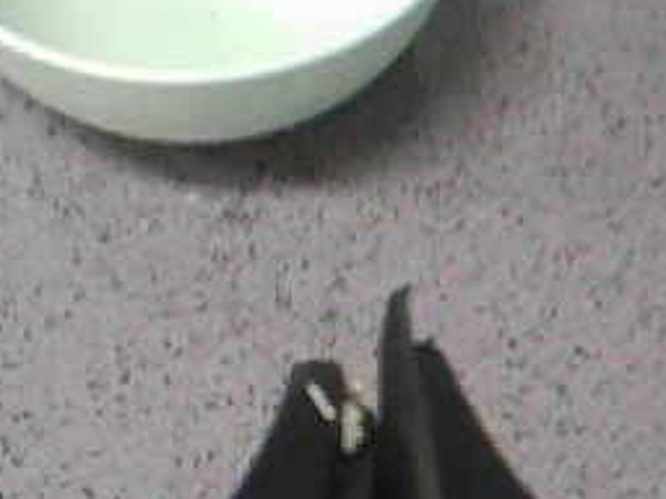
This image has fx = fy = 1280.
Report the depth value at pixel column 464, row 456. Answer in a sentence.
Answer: In this image, the depth of pixel column 464, row 456 is roughly 9.5 cm.
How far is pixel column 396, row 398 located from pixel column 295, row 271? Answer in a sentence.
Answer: The segment joining pixel column 396, row 398 and pixel column 295, row 271 has a length of 19.8 cm.
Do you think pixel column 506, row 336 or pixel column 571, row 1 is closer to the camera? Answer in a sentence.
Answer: In the depth comparison of pixel column 506, row 336 and pixel column 571, row 1, the closer one is pixel column 506, row 336.
